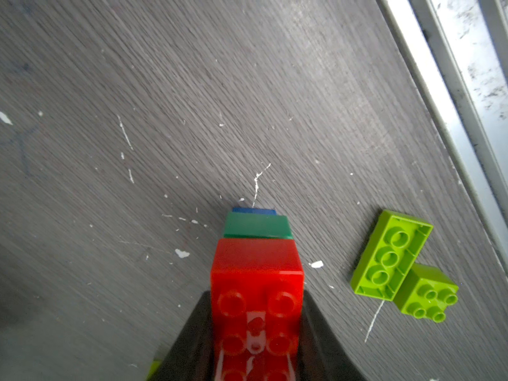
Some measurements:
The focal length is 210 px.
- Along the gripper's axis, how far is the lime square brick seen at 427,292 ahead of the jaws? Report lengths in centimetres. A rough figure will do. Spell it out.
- Four centimetres
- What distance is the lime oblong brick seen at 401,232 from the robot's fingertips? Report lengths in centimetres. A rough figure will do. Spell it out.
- Twelve centimetres
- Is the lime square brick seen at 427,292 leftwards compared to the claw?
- Nope
